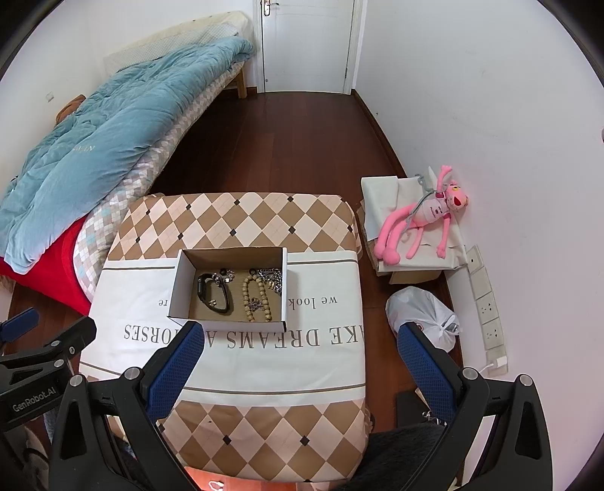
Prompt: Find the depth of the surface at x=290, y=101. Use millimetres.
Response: Around 1763 millimetres.

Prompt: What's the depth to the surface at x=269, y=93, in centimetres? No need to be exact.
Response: Around 188 centimetres.

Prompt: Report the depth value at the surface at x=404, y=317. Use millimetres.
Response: Roughly 697 millimetres from the viewpoint.

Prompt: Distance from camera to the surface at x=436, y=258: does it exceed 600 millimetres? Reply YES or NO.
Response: YES

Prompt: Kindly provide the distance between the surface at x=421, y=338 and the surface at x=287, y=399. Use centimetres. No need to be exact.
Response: My estimate is 29 centimetres.

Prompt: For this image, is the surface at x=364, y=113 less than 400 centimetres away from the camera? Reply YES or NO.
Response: YES

